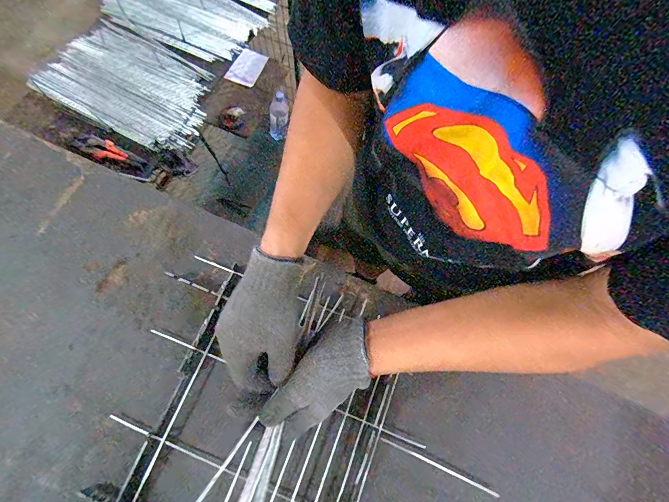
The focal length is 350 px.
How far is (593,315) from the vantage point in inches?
11.46

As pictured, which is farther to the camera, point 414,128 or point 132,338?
point 132,338

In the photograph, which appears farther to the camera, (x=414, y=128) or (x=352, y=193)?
(x=352, y=193)

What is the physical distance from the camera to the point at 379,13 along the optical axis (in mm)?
228

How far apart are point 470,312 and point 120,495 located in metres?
0.459

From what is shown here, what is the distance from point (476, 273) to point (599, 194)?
0.168 metres

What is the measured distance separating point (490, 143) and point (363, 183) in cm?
17.6

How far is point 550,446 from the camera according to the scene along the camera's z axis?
1.543ft

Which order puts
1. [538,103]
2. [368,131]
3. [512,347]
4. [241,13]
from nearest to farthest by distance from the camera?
[538,103] < [512,347] < [368,131] < [241,13]

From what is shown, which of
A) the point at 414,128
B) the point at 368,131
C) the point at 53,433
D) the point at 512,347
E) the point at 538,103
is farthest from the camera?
the point at 53,433

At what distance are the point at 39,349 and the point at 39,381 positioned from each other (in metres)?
0.045

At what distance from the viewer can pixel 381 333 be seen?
0.365 meters

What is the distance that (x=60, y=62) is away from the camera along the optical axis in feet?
2.655

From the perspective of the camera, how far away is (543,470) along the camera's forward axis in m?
0.463

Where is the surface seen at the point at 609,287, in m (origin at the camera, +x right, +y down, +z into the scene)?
(0.223, 0.030, 0.284)

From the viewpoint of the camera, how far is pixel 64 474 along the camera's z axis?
1.479 ft

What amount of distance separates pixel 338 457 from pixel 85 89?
91.4 centimetres

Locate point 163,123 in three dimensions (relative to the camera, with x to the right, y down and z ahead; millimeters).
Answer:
(-372, -278, 765)

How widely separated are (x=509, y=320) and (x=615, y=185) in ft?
0.566

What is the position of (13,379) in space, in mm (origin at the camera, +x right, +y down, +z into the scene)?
(-444, 177, 485)

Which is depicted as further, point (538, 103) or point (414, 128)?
point (414, 128)

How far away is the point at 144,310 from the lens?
518 millimetres

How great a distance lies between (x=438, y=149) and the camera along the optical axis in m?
0.284
